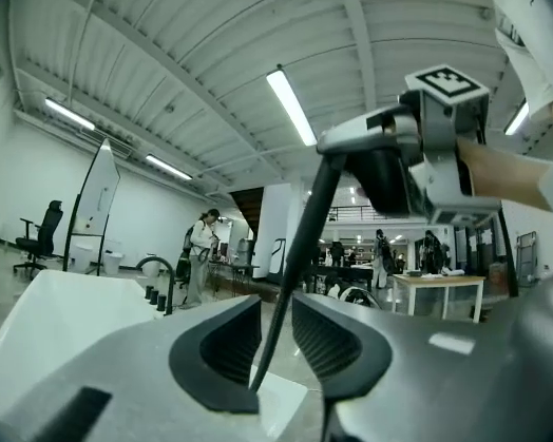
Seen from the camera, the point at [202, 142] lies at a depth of 2.86m.
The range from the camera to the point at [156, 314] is 0.64m.
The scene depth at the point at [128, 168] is 3.00m.
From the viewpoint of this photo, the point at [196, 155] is 3.30m away.
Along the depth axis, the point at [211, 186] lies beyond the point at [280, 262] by 1.10m.
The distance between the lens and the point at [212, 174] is 3.96m.
